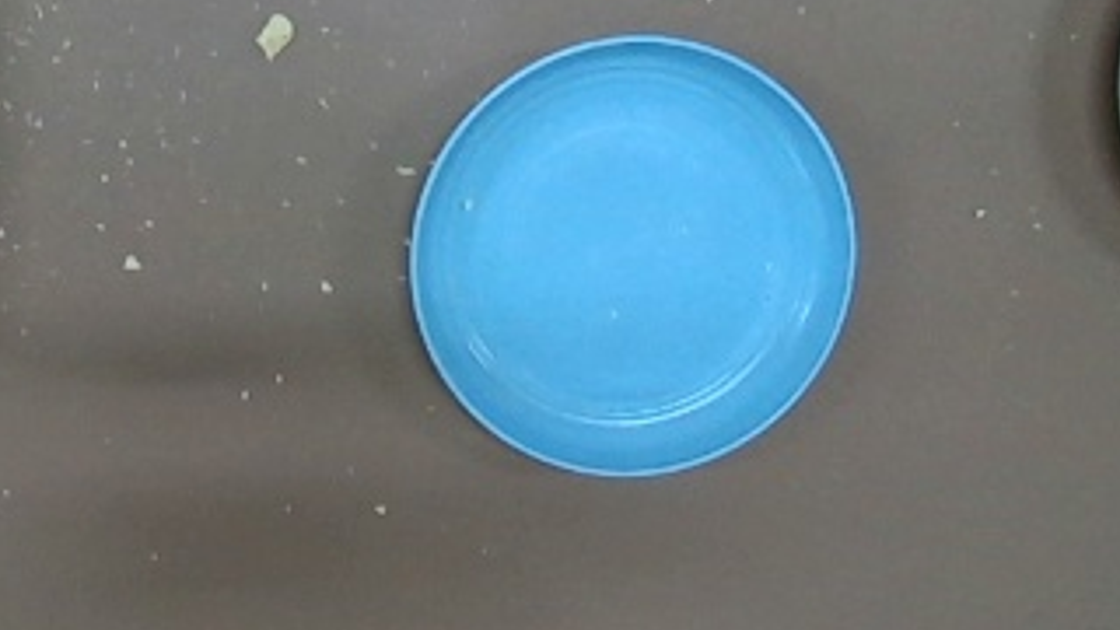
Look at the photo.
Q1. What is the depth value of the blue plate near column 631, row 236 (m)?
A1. About 0.619 m from the camera.

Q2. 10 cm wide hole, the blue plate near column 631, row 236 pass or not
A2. Nope

